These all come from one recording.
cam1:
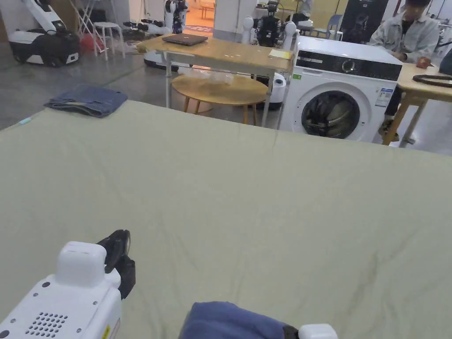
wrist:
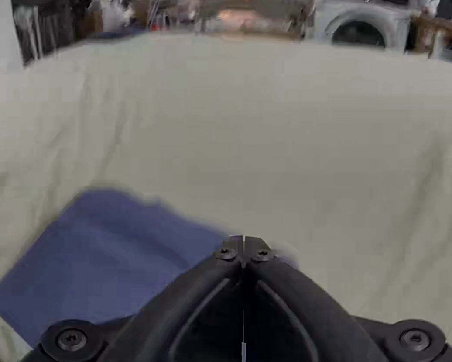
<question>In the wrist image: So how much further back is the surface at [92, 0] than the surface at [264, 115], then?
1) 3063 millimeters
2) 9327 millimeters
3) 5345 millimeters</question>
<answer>1</answer>
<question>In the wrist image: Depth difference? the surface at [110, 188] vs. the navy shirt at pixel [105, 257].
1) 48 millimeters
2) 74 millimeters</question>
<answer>2</answer>
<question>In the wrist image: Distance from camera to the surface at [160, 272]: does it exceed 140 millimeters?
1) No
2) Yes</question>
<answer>2</answer>
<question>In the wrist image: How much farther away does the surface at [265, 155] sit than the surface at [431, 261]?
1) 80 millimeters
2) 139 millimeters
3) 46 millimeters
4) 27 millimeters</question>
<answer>2</answer>
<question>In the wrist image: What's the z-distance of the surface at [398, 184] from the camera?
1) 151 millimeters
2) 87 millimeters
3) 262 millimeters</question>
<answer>3</answer>
